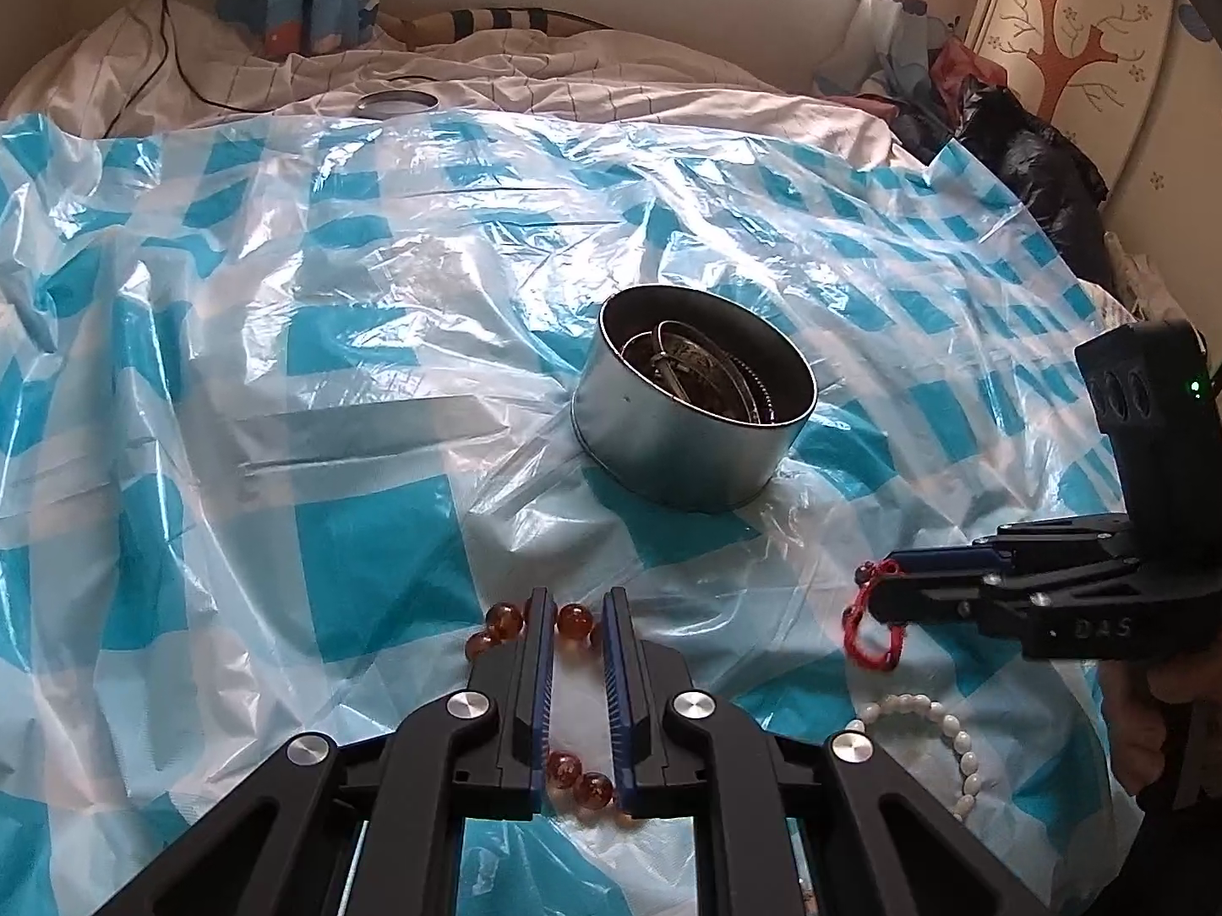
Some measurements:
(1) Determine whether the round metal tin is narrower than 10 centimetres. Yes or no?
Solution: yes
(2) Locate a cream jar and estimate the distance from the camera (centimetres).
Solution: I can't find the cream jar in this picture.
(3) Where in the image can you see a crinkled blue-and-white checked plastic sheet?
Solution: (x=373, y=564)
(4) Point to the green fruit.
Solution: There isn't a green fruit in this view.
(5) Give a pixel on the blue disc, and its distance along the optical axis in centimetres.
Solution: This image doesn't seem to have a blue disc in it.
